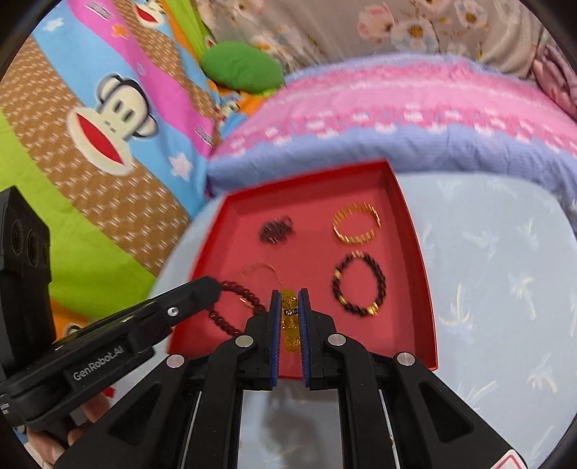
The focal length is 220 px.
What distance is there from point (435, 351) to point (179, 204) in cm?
44.1

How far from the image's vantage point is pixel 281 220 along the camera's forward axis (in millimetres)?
288

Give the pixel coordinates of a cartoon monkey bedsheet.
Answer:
(108, 119)

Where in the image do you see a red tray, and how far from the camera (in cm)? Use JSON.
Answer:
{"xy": [426, 289], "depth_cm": 14.1}

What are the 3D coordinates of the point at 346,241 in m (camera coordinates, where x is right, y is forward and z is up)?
(0.065, 0.249, 0.002)

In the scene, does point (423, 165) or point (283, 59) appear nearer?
point (423, 165)

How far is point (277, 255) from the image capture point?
0.915ft

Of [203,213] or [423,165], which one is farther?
[203,213]

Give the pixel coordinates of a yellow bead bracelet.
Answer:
(290, 318)

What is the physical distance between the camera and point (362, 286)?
0.211 meters

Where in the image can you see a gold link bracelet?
[357,224]

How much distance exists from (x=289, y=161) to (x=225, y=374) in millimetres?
374

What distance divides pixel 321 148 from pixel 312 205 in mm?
118

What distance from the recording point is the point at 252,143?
0.450 meters

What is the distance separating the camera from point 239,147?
46.5 cm

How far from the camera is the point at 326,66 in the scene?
2.537 ft

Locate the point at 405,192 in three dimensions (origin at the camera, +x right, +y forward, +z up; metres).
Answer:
(0.155, 0.266, 0.068)

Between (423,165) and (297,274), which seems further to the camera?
(423,165)

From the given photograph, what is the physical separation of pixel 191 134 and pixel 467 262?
21.78 inches

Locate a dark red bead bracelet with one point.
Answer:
[234, 303]

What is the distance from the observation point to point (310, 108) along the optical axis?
480mm

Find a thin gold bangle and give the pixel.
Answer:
(261, 271)

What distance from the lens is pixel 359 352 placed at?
0.072m
